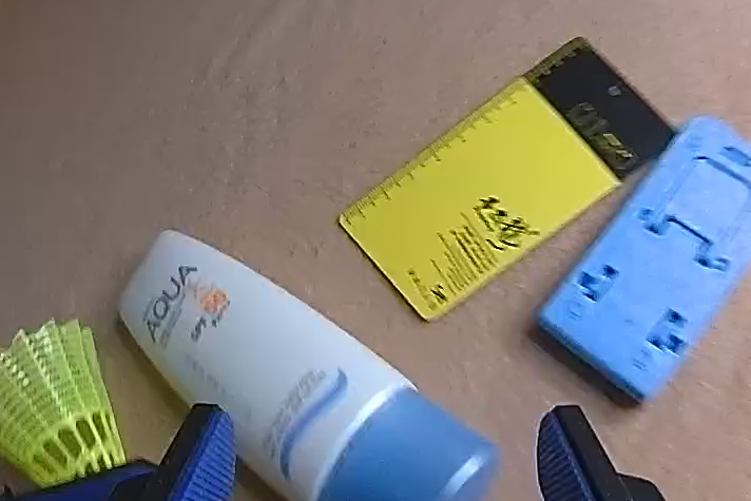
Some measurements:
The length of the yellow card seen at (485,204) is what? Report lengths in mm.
The span of the yellow card seen at (485,204) along its longest direction is 97 mm.
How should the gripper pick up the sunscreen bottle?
Close the jaws across the narrow sides of its body, squeezing gently so that it doesn't slip or get crushed.
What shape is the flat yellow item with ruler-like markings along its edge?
A flat rectangle
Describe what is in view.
Several objects lie on a plain brownish surface, seen from above between two dark blue gripper fingers. There is a white bottle with a blue cap, a yellow and black card-like item with ruler markings, and a blue block with cut-outs. At the left is the yellow-green skirt of what looks like a shuttlecock.
